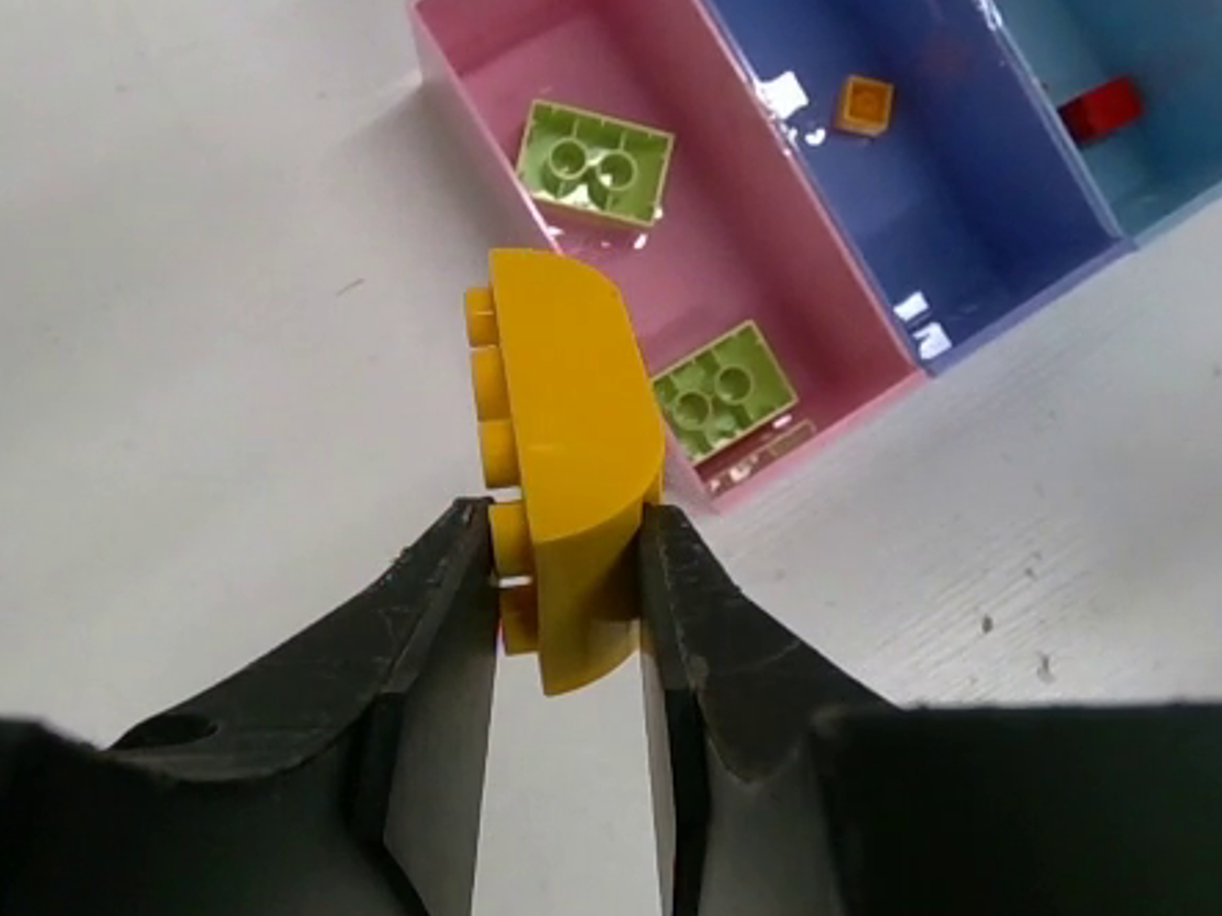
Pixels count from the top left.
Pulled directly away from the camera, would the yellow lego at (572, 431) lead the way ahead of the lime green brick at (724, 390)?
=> no
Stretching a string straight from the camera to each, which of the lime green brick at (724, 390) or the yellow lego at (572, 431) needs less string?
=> the yellow lego
